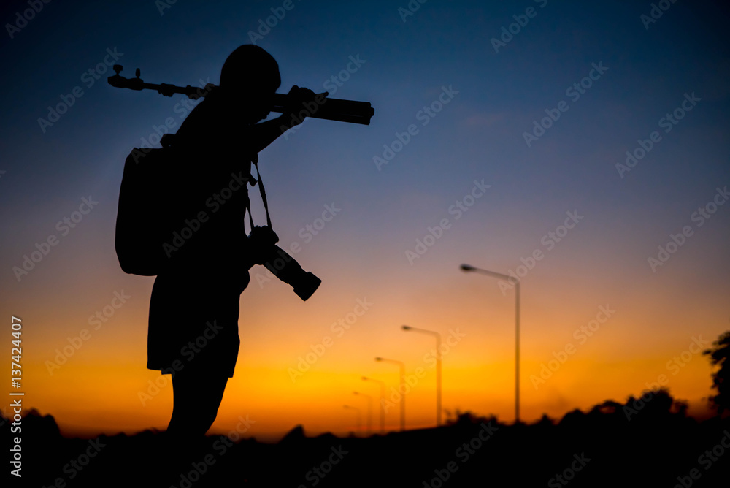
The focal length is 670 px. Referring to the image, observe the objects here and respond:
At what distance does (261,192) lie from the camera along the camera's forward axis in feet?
8.98

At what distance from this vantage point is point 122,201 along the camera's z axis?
94.3 inches

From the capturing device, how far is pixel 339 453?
41.8 ft

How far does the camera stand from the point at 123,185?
2.39m

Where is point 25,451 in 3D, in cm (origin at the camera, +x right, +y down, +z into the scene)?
(-201, 123, 395)

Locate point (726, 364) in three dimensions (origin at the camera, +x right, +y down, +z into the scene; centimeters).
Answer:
(1482, 492, 2725)

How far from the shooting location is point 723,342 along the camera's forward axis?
26.7m

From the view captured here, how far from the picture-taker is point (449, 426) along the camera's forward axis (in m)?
29.2

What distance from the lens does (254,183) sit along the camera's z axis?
2633 mm

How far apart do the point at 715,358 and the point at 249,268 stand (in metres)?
29.5

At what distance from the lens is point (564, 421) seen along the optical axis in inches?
736

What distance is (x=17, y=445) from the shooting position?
3.66m

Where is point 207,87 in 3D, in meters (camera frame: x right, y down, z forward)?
(-0.66, -0.65, 2.77)

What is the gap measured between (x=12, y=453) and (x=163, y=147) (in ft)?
7.48
